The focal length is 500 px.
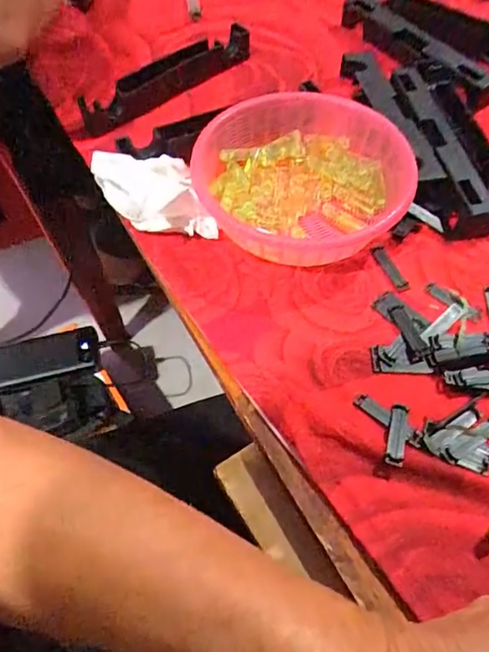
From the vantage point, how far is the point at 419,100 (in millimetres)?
469

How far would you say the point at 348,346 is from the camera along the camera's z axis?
361 mm

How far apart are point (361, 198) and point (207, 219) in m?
0.132

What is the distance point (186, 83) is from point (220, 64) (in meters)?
0.044

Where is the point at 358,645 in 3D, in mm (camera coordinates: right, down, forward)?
(37, 104, 164)

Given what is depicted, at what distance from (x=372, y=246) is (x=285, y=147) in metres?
0.122

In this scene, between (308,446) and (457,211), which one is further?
(457,211)

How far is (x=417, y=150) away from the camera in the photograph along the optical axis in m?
0.430

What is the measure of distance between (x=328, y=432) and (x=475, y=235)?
0.706 feet

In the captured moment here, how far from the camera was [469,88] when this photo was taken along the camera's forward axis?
19.39 inches

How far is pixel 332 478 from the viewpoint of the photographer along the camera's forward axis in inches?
12.30

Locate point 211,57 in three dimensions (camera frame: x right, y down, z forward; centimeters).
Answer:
(-3.4, -27.5, 51.5)

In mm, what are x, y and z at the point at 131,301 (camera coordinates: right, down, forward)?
(-216, -47, 958)

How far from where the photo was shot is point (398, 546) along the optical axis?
0.295 m

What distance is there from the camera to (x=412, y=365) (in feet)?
1.157

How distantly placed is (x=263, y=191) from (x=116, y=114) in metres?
0.187

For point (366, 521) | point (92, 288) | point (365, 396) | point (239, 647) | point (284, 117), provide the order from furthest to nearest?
point (92, 288), point (284, 117), point (365, 396), point (366, 521), point (239, 647)

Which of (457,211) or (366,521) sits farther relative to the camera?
(457,211)

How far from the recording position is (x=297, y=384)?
34.2 cm

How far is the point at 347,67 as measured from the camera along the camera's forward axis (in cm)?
51.2

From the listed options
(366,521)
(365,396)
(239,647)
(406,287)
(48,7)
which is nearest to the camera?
(239,647)

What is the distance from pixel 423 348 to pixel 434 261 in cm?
8.5
